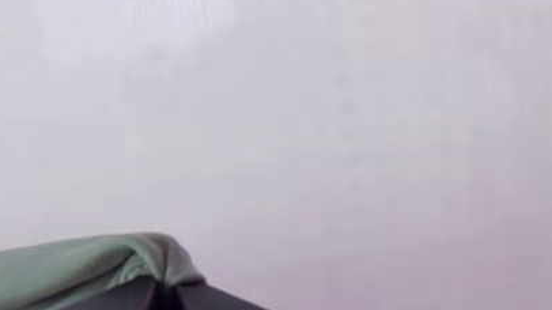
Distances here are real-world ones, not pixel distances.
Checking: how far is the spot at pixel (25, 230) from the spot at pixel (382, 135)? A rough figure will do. ~32 cm
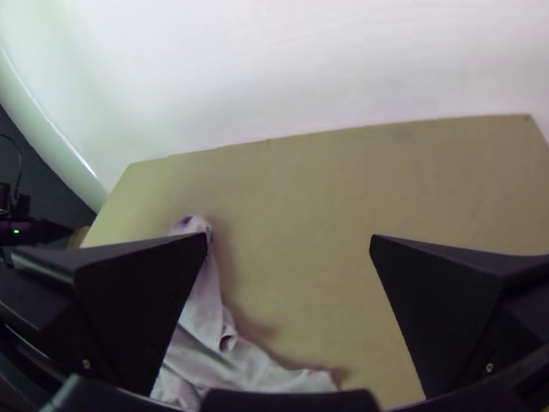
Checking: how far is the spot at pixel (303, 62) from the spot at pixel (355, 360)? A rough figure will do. ~49 cm
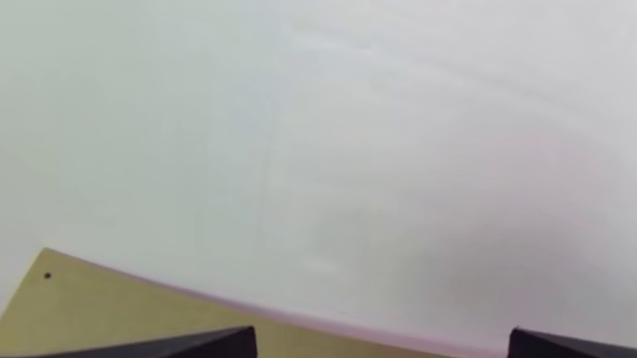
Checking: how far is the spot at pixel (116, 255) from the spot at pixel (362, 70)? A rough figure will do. ~26 cm
